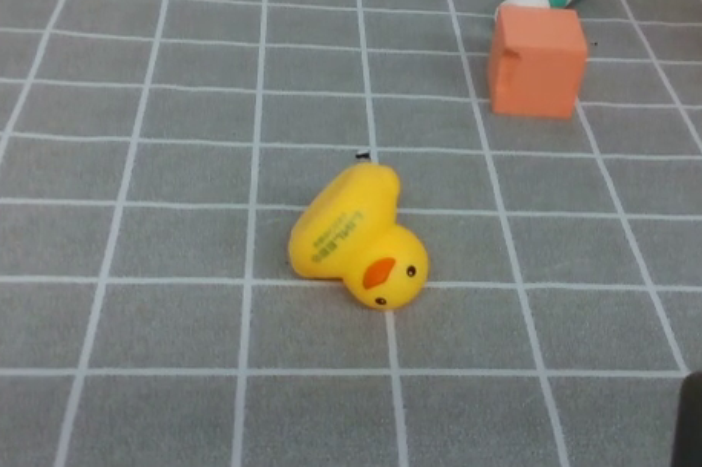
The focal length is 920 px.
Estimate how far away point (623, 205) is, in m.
0.378
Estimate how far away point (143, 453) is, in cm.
27.3
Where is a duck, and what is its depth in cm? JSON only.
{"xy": [348, 238], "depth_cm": 30.3}
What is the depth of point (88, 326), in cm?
30.7
